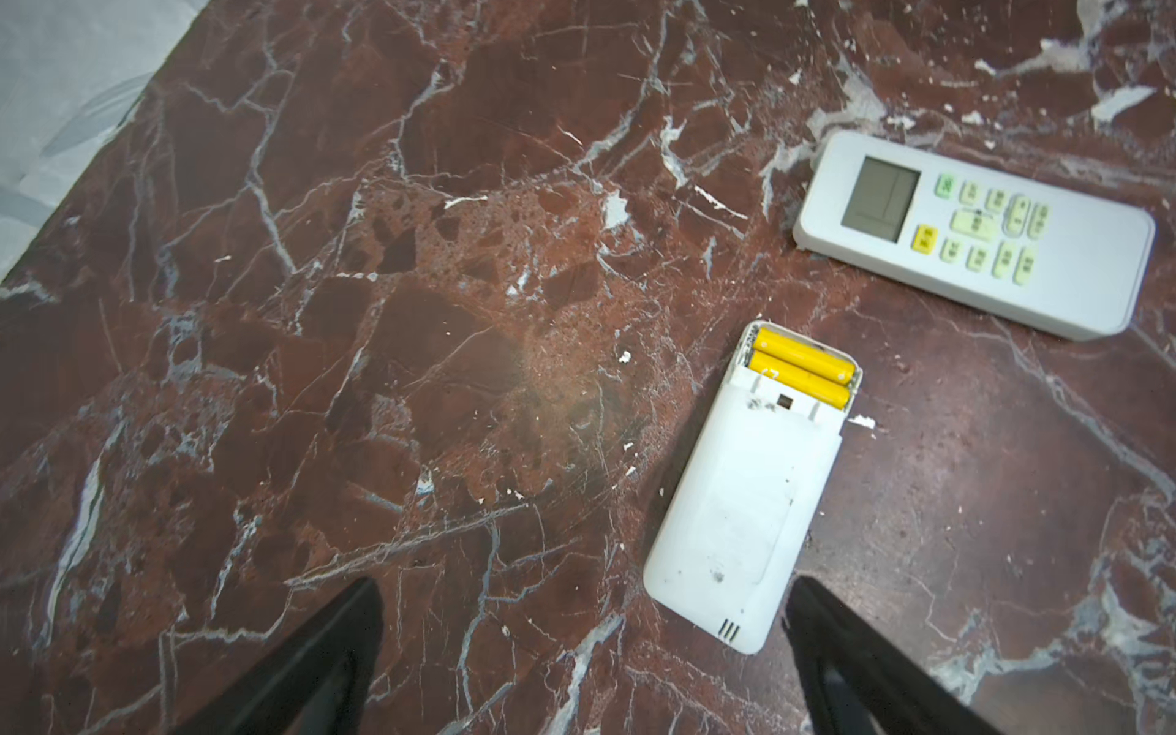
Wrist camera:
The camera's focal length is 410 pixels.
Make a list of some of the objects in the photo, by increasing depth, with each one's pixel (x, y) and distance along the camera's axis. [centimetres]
white remote control: [1063, 263]; 17.2 cm
white remote control: [732, 534]; 17.4 cm
yellow battery: [823, 389]; 18.2 cm
yellow battery: [811, 359]; 18.6 cm

